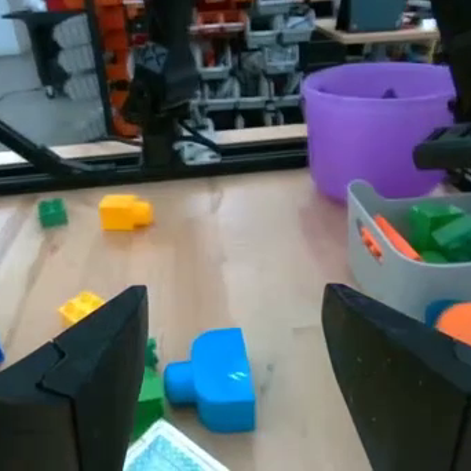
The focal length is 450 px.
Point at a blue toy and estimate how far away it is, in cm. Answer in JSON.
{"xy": [208, 380], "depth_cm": 28.7}
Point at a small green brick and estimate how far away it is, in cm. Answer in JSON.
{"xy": [53, 208], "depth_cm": 53.9}
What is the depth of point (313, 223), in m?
0.50
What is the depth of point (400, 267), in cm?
30.3
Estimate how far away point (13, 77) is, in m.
4.46
